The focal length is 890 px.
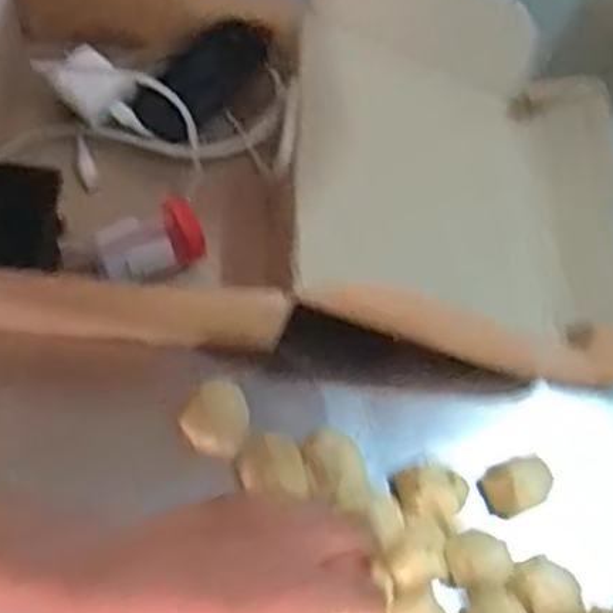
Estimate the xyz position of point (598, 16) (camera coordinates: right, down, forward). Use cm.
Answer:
(32.2, -32.3, 103.6)

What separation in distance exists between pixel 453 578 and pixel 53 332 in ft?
0.949

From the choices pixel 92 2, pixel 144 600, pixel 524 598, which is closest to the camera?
pixel 144 600

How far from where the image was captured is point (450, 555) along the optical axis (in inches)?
21.39

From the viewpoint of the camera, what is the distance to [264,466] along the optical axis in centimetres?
54.2

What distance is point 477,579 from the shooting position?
1.765ft

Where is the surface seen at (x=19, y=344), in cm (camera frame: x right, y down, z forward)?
(-18.4, 2.4, 55.5)

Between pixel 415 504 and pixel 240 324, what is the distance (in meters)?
0.152

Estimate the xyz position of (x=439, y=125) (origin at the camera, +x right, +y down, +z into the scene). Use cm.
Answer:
(10.6, -14.6, 73.6)

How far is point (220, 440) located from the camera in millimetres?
541

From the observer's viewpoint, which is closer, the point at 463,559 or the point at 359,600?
the point at 359,600

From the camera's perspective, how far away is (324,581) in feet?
1.484

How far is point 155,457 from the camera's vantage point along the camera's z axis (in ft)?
1.779

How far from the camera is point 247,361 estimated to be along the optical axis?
607 millimetres

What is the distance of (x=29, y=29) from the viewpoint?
0.621 m

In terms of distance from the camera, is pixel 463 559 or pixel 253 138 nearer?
pixel 463 559

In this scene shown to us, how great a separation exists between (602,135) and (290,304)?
33.1 cm

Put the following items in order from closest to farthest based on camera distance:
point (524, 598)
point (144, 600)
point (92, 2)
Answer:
point (144, 600) < point (524, 598) < point (92, 2)

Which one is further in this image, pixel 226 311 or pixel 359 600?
pixel 226 311

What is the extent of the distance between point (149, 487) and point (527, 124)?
417mm

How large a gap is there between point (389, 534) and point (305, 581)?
0.306 ft

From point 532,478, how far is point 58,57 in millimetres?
433

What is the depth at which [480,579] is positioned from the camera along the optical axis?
0.537 metres
